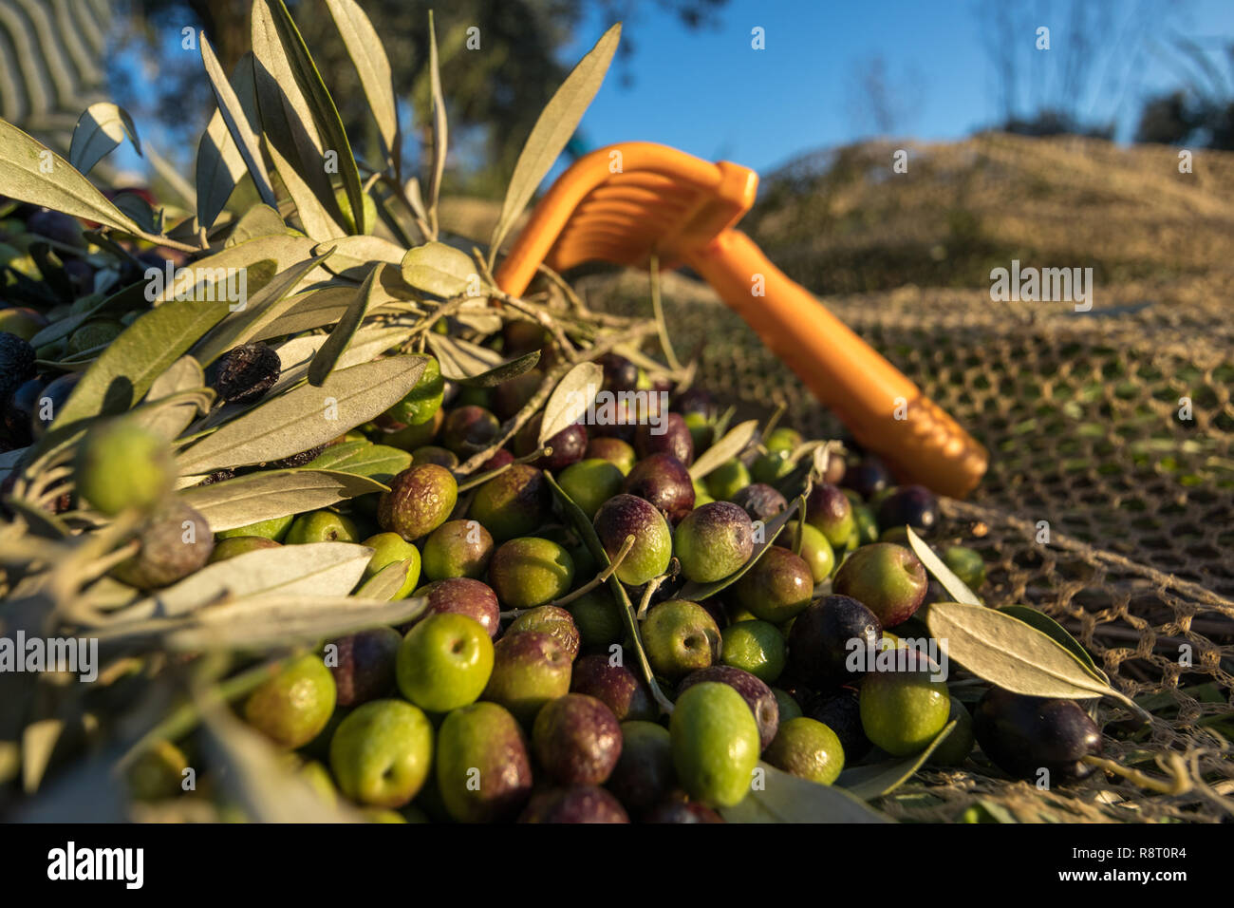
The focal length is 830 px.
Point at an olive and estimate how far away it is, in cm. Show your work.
Location: (1036, 735)
Edge pixels: (973, 715), (1099, 752)
Apparent span = sqrt((1099 - 973)**2 + (752 - 715)**2) = 131 px
Physical span ~ 2.3 cm
Depth = focal length * physical span / apparent span = 830 * 2.3 / 131 = 14.6 cm
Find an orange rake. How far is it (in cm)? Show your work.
Location: (737, 268)
Edge pixels: (570, 168), (985, 468)
Apparent span = sqrt((985 - 570)**2 + (468 - 168)**2) = 512 px
Physical span ~ 15.2 cm
Depth = focal length * physical span / apparent span = 830 * 15.2 / 512 = 24.6 cm
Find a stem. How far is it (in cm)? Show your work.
Location: (661, 315)
Edge pixels: (652, 254), (674, 370)
Apparent span = sqrt((674 - 652)**2 + (370 - 254)**2) = 118 px
Physical span ~ 3.5 cm
Depth = focal length * physical span / apparent span = 830 * 3.5 / 118 = 24.6 cm
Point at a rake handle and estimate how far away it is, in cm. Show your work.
Location: (844, 370)
Edge pixels: (708, 245), (973, 487)
Apparent span = sqrt((973 - 708)**2 + (487 - 245)**2) = 359 px
Physical span ~ 10.7 cm
Depth = focal length * physical span / apparent span = 830 * 10.7 / 359 = 24.7 cm
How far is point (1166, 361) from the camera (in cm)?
26.3
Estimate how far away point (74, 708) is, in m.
0.111
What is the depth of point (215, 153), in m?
0.196
